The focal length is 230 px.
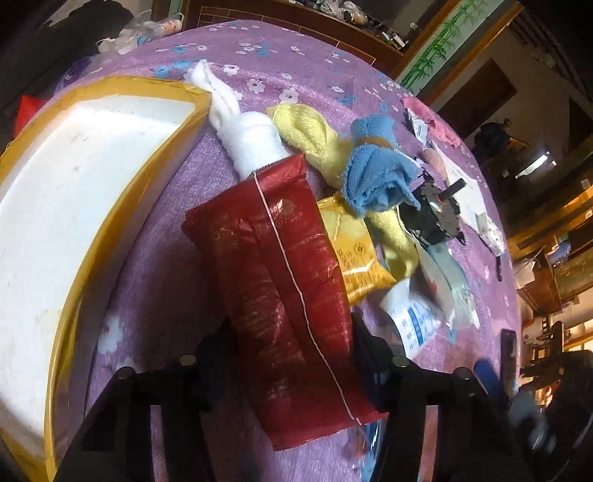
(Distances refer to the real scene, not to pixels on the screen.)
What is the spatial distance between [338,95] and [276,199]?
0.296 meters

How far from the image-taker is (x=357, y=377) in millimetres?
88

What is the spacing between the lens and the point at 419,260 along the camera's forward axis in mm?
153

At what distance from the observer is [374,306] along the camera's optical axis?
15.6 cm

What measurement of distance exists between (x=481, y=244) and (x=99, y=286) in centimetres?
45.8

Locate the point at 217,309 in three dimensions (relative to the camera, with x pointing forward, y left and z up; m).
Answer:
(0.122, 0.043, -0.031)

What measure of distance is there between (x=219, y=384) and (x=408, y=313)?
0.394 feet

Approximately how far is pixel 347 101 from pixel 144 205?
317 mm

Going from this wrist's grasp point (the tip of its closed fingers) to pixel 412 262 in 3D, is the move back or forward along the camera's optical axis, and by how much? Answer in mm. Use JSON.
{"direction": "forward", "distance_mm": 26}

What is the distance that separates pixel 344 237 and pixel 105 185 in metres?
0.169

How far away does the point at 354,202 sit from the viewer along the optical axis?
135 mm

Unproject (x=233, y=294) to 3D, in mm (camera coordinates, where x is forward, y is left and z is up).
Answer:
(101, 27, -18)

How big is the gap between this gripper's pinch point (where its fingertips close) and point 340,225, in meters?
0.061

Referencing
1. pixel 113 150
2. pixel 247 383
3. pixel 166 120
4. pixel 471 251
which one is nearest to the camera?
pixel 247 383

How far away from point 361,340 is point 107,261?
0.417 ft

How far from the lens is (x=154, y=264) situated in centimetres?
11.7

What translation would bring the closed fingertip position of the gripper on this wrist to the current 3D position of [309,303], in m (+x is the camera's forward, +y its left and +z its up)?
(-0.034, -0.007, 0.014)

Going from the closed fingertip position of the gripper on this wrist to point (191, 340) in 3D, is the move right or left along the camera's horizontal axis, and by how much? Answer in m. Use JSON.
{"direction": "left", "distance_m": 0.056}

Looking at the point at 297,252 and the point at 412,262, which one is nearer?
the point at 297,252

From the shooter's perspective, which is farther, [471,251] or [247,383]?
[471,251]

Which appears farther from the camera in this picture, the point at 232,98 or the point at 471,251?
the point at 471,251

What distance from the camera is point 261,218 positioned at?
102 millimetres

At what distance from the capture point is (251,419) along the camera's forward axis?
0.336 feet

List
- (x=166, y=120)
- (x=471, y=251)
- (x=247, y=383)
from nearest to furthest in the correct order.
(x=247, y=383) < (x=166, y=120) < (x=471, y=251)

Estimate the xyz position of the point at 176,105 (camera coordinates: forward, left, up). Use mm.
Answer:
(138, 95, 122)

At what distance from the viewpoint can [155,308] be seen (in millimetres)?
108

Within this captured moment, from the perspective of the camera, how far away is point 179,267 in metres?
0.122
